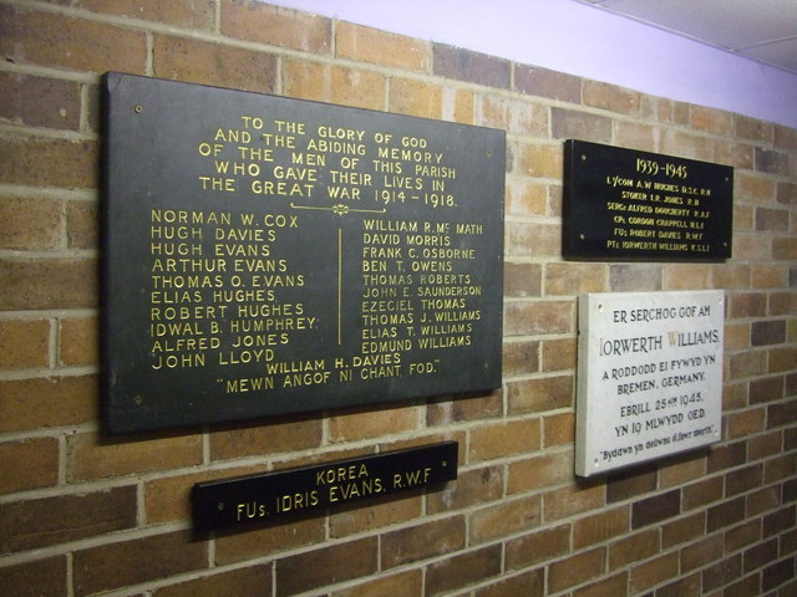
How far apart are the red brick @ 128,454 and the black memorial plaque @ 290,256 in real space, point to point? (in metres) 0.35 metres
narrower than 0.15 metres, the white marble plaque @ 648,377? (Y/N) N
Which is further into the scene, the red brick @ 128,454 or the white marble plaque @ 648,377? the white marble plaque
